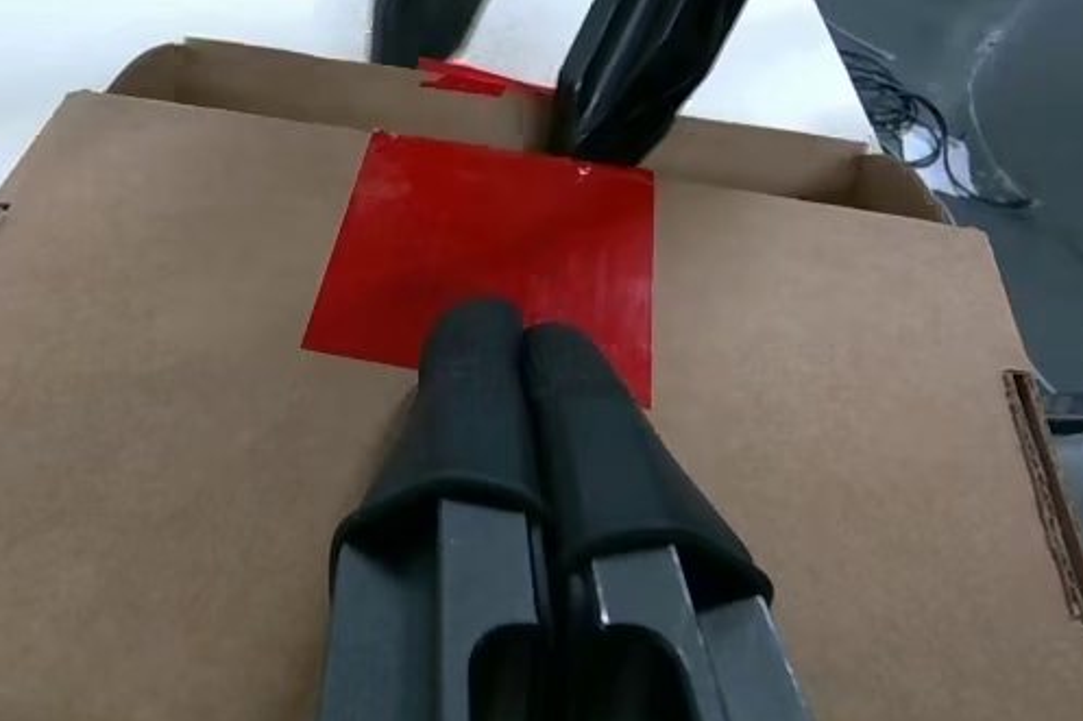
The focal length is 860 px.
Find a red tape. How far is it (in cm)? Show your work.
Position in the image: (487, 234)
Opposite edges: (337, 239), (651, 289)
Size in pixels = √((651 − 337)² + (289 − 239)²) = 318 px
Physical size ≈ 4.6 cm
Depth = focal length × physical size ÷ size in pixels = 860 × 4.6 ÷ 318 = 12.4 cm
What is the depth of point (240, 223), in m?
0.128
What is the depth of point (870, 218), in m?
0.135
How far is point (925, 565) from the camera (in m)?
0.098
